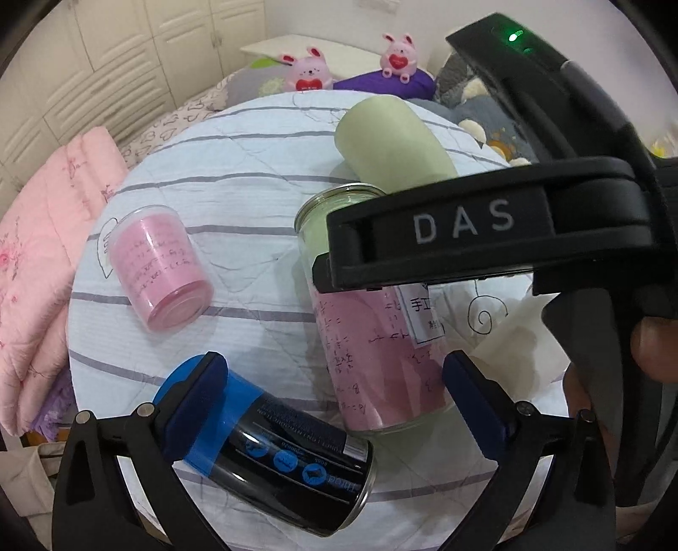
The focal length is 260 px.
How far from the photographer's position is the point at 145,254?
130 millimetres

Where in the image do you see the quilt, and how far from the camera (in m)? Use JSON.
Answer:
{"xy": [237, 170], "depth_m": 0.226}

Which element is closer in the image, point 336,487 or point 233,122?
point 336,487

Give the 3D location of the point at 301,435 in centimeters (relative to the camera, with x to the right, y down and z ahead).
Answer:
(-1.4, 7.0, 10.1)

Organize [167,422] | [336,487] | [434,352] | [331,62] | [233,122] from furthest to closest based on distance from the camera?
1. [331,62]
2. [233,122]
3. [434,352]
4. [336,487]
5. [167,422]

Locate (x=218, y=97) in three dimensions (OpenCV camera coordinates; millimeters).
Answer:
(-534, -843, 909)

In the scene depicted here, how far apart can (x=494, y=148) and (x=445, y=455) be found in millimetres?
726

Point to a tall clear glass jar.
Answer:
(373, 335)

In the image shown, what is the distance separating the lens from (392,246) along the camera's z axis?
0.194 feet

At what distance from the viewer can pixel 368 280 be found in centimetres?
6.1

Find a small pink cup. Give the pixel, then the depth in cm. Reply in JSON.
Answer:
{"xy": [159, 271], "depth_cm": 13.0}

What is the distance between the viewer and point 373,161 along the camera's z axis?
0.175m

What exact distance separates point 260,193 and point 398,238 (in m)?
0.188

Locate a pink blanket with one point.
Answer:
(38, 263)

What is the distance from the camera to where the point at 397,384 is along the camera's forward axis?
4.15 inches

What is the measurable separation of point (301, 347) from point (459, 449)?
0.135 m

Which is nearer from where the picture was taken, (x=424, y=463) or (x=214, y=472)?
(x=214, y=472)

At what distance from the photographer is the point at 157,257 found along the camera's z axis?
0.132 m

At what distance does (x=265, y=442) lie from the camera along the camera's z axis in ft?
0.307

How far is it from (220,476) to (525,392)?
0.167 m

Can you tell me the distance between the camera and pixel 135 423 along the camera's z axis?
0.056 m
